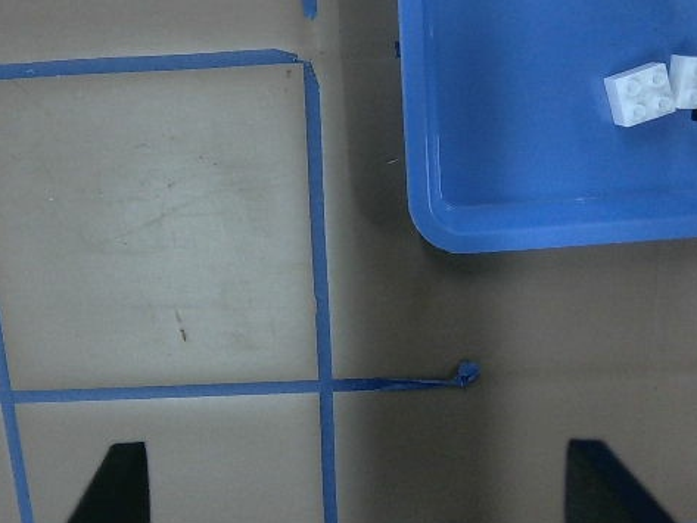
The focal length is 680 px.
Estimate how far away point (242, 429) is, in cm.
51.3
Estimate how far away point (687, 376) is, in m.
0.495
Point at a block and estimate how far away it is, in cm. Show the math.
Pixel: (638, 90)
Opposite edges: (633, 68), (646, 120)
Apparent size = sqrt((646 - 633)^2 + (120 - 68)^2) = 54 px
Actual size ≈ 3.4 cm
Depth = focal length * actual size / apparent size = 680 * 3.4 / 54 = 42.8 cm
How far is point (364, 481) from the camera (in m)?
0.521
